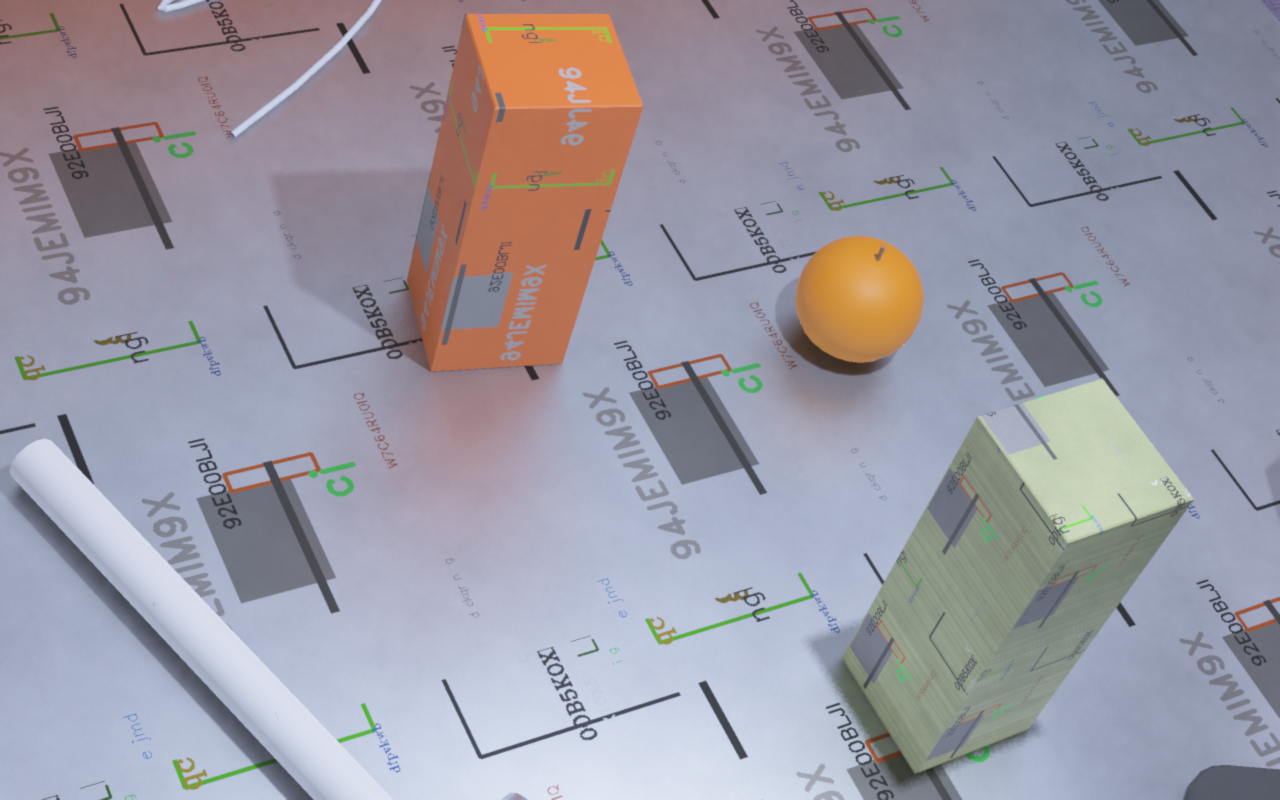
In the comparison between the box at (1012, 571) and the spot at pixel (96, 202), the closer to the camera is the box at (1012, 571).
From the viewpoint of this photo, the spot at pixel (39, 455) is 39.6 inches away.
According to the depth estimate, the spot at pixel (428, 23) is 51.2 inches from the camera.
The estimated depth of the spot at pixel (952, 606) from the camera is 38.3 inches.
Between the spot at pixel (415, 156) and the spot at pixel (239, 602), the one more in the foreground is the spot at pixel (239, 602).
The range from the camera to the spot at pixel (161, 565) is 38.8 inches.
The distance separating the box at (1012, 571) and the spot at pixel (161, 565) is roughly 15.3 inches.
